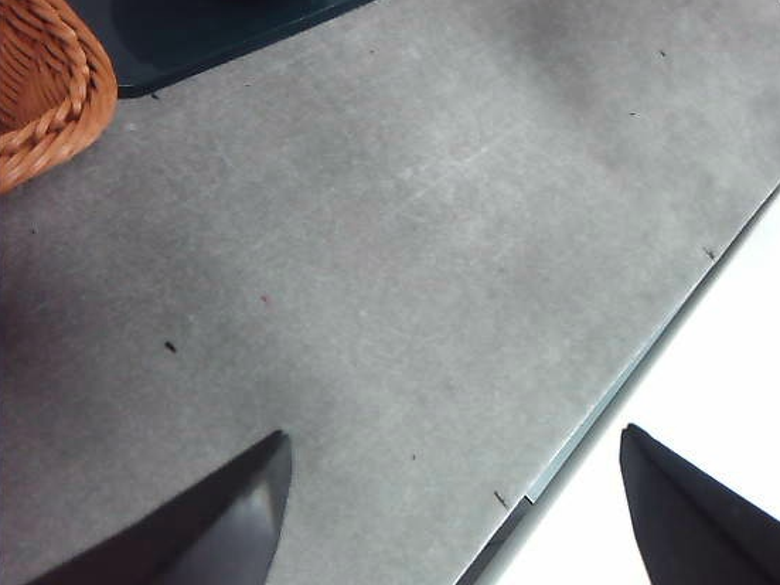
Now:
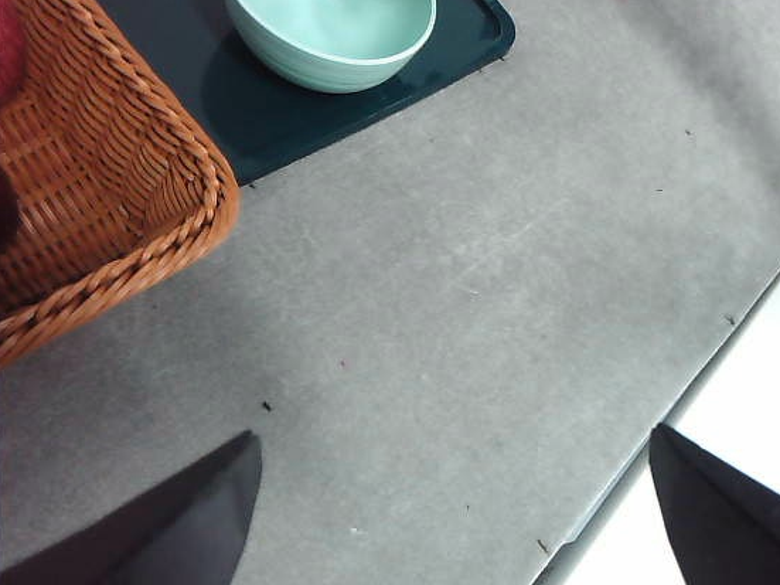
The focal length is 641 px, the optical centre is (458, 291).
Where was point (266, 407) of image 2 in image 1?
[170, 347]
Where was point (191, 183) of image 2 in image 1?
[59, 73]
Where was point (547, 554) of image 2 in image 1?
[505, 508]
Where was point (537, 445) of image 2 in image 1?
[494, 388]
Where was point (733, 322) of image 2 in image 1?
[713, 255]
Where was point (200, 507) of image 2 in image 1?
on the gripper
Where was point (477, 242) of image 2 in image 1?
[425, 166]
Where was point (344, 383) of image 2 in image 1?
[267, 320]
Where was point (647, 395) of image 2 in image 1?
[619, 334]
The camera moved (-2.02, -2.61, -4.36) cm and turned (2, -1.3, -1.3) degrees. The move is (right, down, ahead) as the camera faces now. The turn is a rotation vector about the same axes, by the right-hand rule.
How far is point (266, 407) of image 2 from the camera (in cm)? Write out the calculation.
Same point in image 1: (170, 347)
Lens distortion: small
Corrected for the turn = (170, 347) rotated by (-2, 1.3, 1.3) degrees = (185, 363)
Disparity in x = 185 - 266 = -81 px
Pixels from centre = 185 - 458 = -273 px
Depth = (focal length * move right - pixels from centre * move ahead) / disparity = (641 * (-2.02) - (-273) * (-4.36)) / (-81) = (-1294.82 - 1190.28) / (-81) = -2485.1 / (-81) = 30.7 cm
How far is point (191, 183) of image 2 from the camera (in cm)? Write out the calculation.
Same point in image 1: (59, 73)
Lens distortion: small
Corrected for the turn = (59, 73) rotated by (-2, 1.3, 1.3) degrees = (88, 92)
Disparity in x = 88 - 191 = -103 px
Pixels from centre = 88 - 458 = -370 px
Depth = (focal length * move right - pixels from centre * move ahead) / disparity = (641 * (-2.02) - (-370) * (-4.36)) / (-103) = (-1294.82 - 1613.2) / (-103) = -2908.02 / (-103) = 28.2 cm
